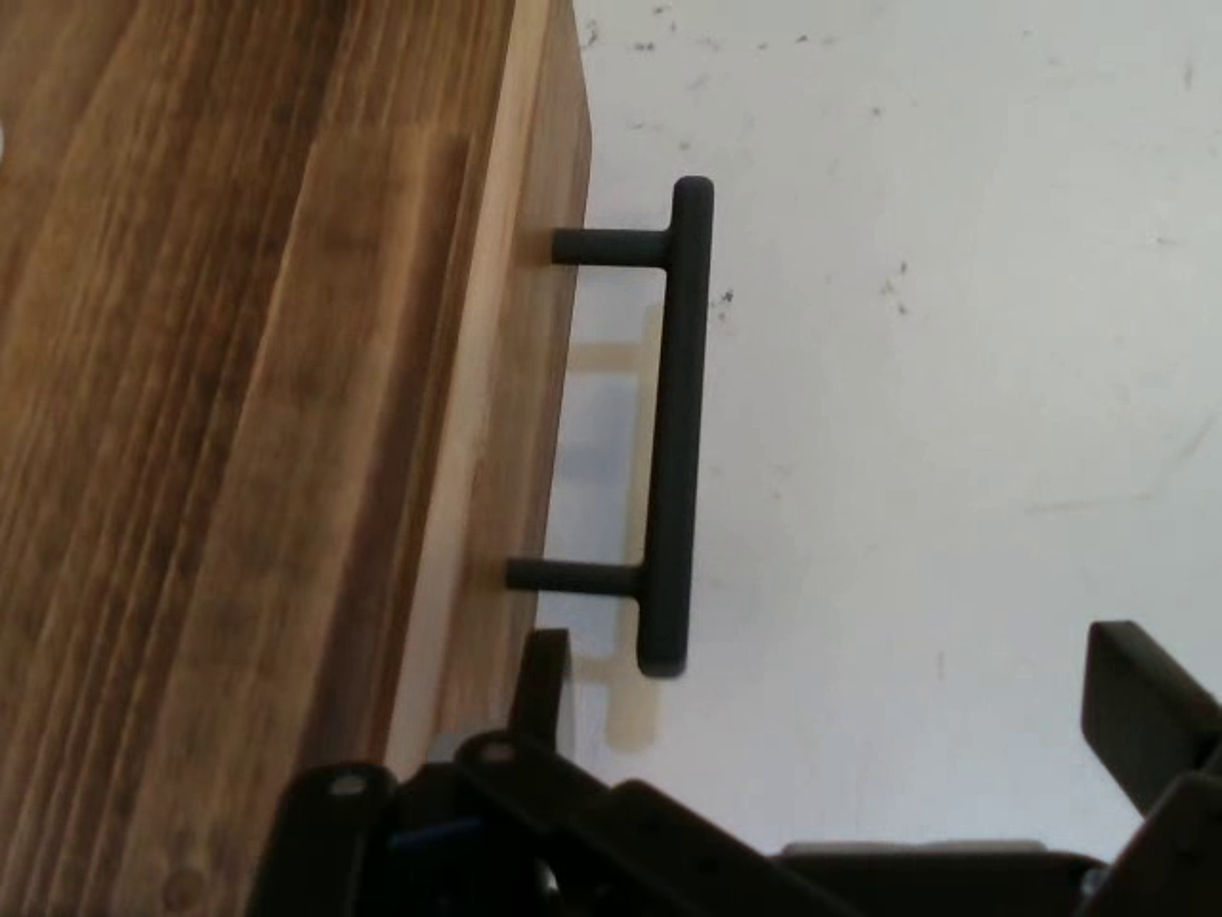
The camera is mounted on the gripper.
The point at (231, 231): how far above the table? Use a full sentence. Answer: Measured up from the table, the point at (231, 231) is at 14.0 cm.
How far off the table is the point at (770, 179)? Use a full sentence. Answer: The point at (770, 179) is 0.0 cm above the table.
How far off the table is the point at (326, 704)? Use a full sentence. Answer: The point at (326, 704) is 13.6 cm above the table.
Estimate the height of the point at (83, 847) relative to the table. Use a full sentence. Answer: The point at (83, 847) is 13.9 cm above the table.
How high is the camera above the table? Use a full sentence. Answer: The lens's height over the table is 38.2 cm.
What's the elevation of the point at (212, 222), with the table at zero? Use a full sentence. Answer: Measured up from the table, the point at (212, 222) is at 14.0 cm.
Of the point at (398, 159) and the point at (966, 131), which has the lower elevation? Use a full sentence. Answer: Of the point at (398, 159) and the point at (966, 131), the point at (966, 131) is lower.
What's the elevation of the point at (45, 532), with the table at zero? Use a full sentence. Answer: Relative to the table, the height of the point at (45, 532) is 14.0 cm.
